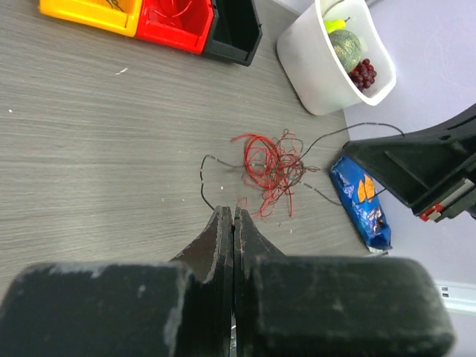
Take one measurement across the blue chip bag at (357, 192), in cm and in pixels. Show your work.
True span: about 26.5 cm
Endpoints: (342, 156), (382, 250)
Span in the image = sqrt((382 - 342)^2 + (250 - 156)^2) = 102 px
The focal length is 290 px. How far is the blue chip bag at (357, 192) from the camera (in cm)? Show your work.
Depth = focal length * true span / span in the image = 290 * 26.5 / 102 = 75.3 cm
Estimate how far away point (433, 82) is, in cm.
75.9
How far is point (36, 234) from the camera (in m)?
0.317
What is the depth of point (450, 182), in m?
0.239
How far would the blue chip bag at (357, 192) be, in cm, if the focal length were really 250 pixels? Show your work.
Depth = focal length * true span / span in the image = 250 * 26.5 / 102 = 65.0 cm
